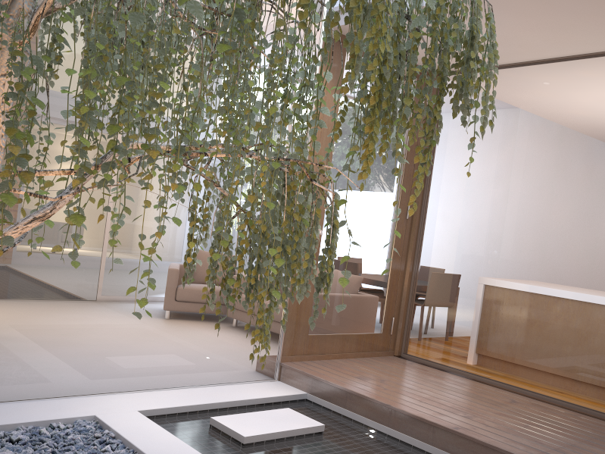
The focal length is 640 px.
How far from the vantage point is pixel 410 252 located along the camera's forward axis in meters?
5.46

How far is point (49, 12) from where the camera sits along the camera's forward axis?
188 centimetres

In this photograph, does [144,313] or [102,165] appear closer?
[102,165]

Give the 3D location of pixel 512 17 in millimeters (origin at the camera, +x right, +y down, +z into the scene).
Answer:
(1243, -1319, 3883)

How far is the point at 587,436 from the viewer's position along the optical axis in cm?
333

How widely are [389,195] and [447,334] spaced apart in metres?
1.25

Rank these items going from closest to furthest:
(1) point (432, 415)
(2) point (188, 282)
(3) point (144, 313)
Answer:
(2) point (188, 282) → (1) point (432, 415) → (3) point (144, 313)

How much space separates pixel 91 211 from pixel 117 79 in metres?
3.04

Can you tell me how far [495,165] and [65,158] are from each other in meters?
3.34

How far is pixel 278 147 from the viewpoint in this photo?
1.57 meters

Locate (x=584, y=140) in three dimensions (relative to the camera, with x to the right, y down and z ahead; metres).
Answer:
(1.88, -0.62, 4.14)

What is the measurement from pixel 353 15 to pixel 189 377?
138 inches

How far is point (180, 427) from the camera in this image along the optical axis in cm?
388

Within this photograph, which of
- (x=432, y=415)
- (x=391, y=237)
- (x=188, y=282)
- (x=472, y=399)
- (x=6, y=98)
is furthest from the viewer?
(x=391, y=237)

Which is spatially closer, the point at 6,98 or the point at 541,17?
the point at 6,98

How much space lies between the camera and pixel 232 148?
1811 millimetres

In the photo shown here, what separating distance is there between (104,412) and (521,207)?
292 centimetres

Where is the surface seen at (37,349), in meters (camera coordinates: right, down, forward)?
(-1.40, 0.70, 4.12)

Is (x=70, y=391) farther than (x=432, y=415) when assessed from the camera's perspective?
Yes

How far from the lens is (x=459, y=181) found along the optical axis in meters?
5.13

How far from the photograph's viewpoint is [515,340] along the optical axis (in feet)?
14.6

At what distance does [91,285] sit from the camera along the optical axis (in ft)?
13.9

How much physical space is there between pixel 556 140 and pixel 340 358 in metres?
2.37
